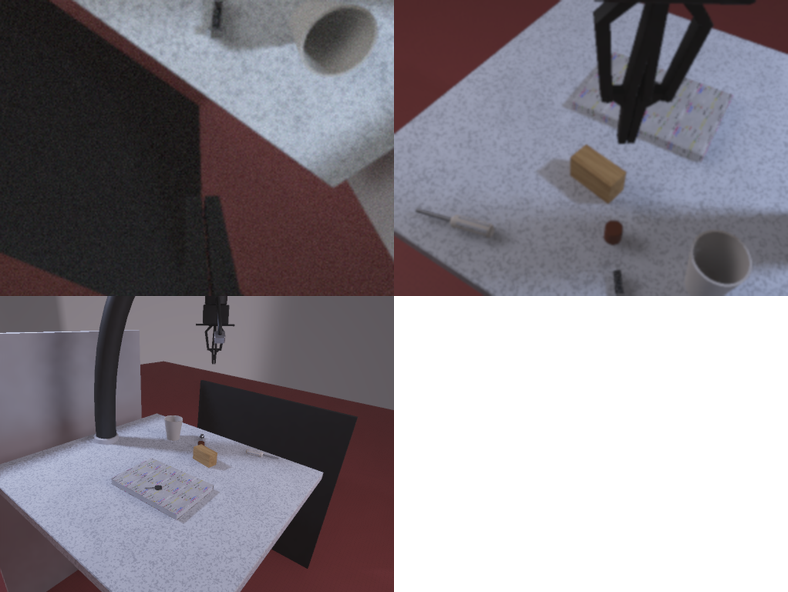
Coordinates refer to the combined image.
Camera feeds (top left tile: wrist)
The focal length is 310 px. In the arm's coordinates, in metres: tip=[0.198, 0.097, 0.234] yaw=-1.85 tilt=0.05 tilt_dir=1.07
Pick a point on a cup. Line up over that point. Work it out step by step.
Cup: pixel (332, 36)
Going straight down, the gripper lands at: (197, 15)
Offset right in the image ≈ 0.159 m
Offset up in the image ≈ -0.017 m
Image right, in the arm's axes = (cos(yaw), sin(yaw)) = (cos(-1.85), sin(-1.85)) = (-0.276, -0.961)
Image up, in the arm's axes = (-sin(yaw), cos(yaw)) = (0.961, -0.276)
Move = offset right * image right + offset up * image up = 0.159 * (-0.276, -0.961) + (-0.017) * (0.961, -0.276) = (-0.060, -0.148) m
Target = tip + move = (0.198, 0.097) + (-0.060, -0.148) = (0.138, -0.051) m
Length of the move = sqrt((-0.060)^2 + (-0.148)^2) = 0.160 m
Lined up before the move (within 0.02 m)? 0.160 >= 0.02, so no
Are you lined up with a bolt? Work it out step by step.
Bolt: pixel (215, 21)
Going straight down, the gripper lands at: (197, 15)
Offset right in the image ≈ 0.022 m
Offset up in the image ≈ -0.003 m
Image right, in the arm's axes = (cos(yaw), sin(yaw)) = (cos(-1.85), sin(-1.85)) = (-0.276, -0.961)
Image up, in the arm's axes = (-sin(yaw), cos(yaw)) = (0.961, -0.276)
Move = offset right * image right + offset up * image up = 0.022 * (-0.276, -0.961) + (-0.003) * (0.961, -0.276) = (-0.009, -0.020) m
Target = tip + move = (0.198, 0.097) + (-0.009, -0.020) = (0.189, 0.077) m
Length of the move = sqrt((-0.009)^2 + (-0.020)^2) = 0.022 m
Lined up (within 0.02 m)? 0.022 >= 0.02, so no
